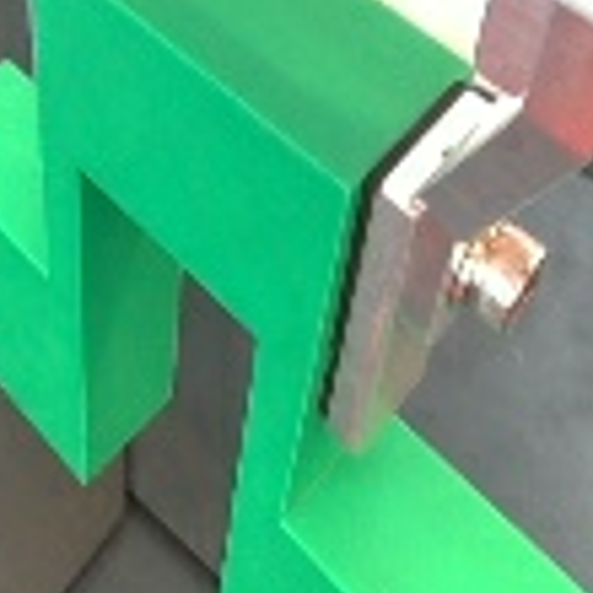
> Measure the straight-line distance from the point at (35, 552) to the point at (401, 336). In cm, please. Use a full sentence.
The actual distance between the point at (35, 552) and the point at (401, 336) is close to 30.0 cm.
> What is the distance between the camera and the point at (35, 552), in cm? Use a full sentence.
From the lens, the point at (35, 552) is about 37.9 cm away.
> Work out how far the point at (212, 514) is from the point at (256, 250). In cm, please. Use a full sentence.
A string stretched from the point at (212, 514) to the point at (256, 250) would measure 29.7 cm.
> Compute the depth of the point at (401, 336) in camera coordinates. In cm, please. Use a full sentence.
Measured from the camera, the point at (401, 336) is 12.6 cm away.
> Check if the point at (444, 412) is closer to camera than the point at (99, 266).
no
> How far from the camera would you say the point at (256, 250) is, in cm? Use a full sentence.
The depth of the point at (256, 250) is 12.8 cm.
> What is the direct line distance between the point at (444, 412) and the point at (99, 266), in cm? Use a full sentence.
The 3D distance between the point at (444, 412) and the point at (99, 266) comes to 23.5 cm.
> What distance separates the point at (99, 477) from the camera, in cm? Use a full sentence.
The camera's distance to the point at (99, 477) comes out to 40.9 cm.
